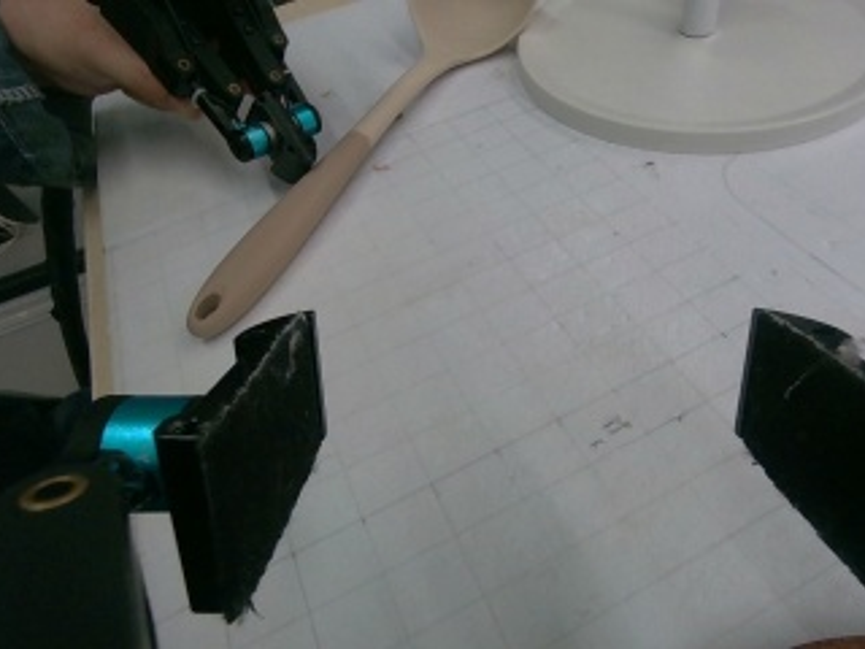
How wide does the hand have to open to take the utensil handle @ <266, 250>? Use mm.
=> 23mm
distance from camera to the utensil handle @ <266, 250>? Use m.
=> 0.261m
